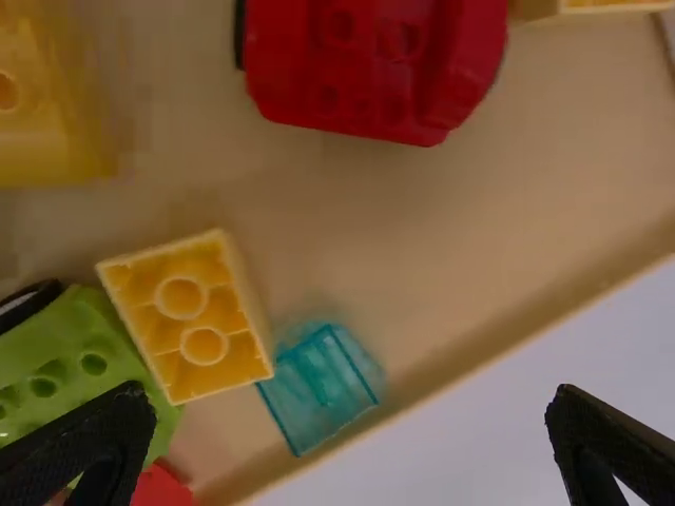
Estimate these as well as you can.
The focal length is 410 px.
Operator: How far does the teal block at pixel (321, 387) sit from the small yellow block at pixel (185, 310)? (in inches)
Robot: 2.0 inches
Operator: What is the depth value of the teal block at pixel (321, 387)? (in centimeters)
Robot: 13.3 centimeters
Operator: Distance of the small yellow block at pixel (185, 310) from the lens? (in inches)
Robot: 4.4 inches
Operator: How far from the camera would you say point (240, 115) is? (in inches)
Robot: 4.6 inches
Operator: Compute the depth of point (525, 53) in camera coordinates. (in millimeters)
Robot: 121 millimeters
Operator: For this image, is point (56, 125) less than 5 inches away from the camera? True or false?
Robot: True
